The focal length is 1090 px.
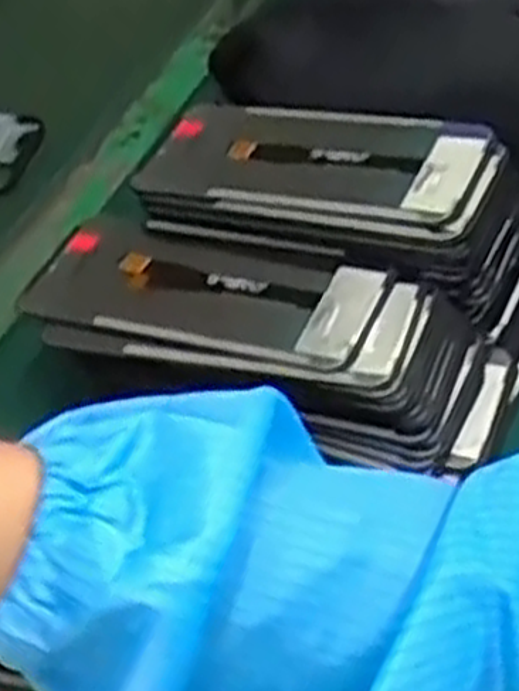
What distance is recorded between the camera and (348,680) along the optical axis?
32.4cm

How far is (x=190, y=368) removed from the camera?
1.487 ft

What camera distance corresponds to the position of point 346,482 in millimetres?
345

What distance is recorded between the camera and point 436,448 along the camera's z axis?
0.436 meters

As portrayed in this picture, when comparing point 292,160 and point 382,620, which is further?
point 292,160

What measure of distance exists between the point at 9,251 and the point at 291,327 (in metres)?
0.222

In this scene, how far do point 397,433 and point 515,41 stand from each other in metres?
0.201

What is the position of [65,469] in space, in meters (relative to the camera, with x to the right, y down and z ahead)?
(-0.053, 0.034, 0.295)

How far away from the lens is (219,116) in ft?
1.775

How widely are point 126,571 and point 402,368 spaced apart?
187 millimetres

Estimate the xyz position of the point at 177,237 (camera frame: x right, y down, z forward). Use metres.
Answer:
(-0.038, -0.050, 0.511)

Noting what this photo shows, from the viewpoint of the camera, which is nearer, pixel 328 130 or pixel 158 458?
pixel 158 458

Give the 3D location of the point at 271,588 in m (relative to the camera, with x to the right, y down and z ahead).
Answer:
(0.004, 0.070, 0.309)

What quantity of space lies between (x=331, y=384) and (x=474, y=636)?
14.1cm

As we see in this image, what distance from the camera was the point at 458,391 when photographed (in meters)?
0.464

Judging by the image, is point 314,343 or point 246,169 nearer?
point 314,343

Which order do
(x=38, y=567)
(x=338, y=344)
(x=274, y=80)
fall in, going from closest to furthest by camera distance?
(x=38, y=567) < (x=338, y=344) < (x=274, y=80)

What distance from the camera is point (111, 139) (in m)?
0.675

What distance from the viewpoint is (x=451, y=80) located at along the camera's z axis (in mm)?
537

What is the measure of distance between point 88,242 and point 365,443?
164 mm

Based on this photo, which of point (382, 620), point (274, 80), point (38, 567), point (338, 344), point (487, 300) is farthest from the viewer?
point (274, 80)

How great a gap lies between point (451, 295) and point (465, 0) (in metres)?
0.166

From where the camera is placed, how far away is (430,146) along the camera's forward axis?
0.493m
